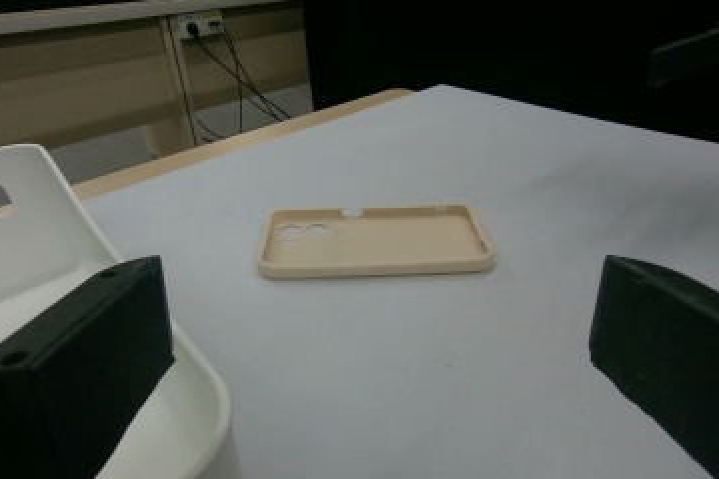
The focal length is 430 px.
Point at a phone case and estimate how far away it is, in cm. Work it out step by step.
Pixel: (376, 240)
Edges: (261, 245), (485, 239)
Size in pixels = √((485 − 261)² + (245 − 239)²) = 224 px
True size ≈ 17.7 cm
Depth = focal length × true size / size in pixels = 430 × 17.7 / 224 = 34.0 cm
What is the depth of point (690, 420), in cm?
6.9
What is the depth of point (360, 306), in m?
0.28
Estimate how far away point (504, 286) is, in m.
0.30
